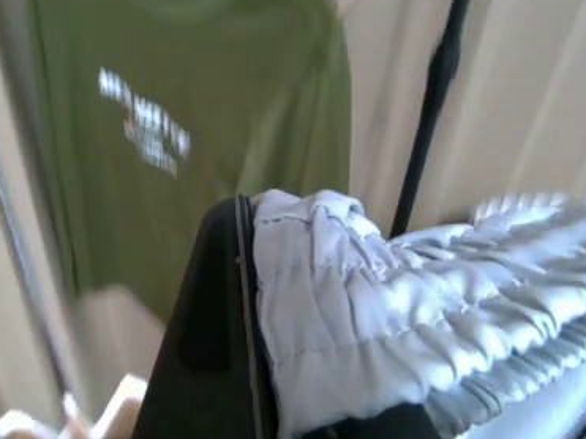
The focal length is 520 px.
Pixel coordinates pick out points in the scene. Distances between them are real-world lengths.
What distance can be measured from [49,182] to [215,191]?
0.319 meters

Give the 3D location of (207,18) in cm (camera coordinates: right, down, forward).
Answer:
(-7.4, -17.1, 44.1)

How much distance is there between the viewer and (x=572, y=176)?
4.039 ft

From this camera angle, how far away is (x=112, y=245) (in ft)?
2.473

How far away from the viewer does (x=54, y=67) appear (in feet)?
1.997

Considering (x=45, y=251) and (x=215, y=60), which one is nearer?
(x=215, y=60)

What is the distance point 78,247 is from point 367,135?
1.688ft

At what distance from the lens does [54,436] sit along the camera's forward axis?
102.9 cm

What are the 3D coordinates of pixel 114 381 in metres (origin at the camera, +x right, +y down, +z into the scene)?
(-0.384, 0.349, 1.061)

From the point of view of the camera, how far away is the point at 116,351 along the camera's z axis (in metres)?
1.020

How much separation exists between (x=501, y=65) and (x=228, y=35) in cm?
62.6

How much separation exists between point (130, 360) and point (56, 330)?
0.233 metres

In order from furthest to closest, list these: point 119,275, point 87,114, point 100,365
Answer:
point 100,365 > point 119,275 > point 87,114

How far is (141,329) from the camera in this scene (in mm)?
988

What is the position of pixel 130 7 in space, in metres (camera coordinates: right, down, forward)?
(-0.158, -0.206, 0.491)

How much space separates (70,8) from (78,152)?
0.188 metres

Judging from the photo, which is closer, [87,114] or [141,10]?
[141,10]

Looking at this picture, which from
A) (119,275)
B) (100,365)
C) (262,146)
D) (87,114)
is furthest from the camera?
(100,365)

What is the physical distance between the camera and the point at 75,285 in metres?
0.817

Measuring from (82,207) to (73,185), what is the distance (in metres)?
0.038

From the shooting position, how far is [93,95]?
598mm

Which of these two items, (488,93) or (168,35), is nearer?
(168,35)

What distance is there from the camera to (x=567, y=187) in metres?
1.246
